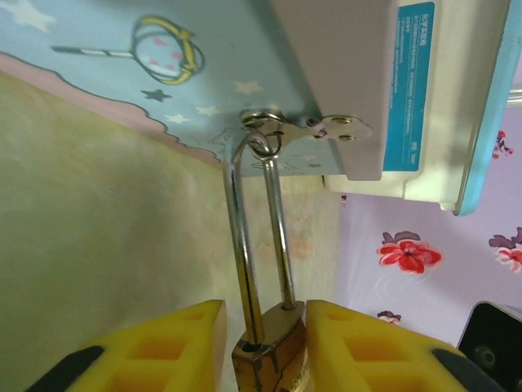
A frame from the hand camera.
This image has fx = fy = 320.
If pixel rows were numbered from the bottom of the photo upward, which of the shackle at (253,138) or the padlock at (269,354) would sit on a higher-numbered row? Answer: the shackle
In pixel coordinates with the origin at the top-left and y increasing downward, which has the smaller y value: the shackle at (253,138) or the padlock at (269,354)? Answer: the shackle
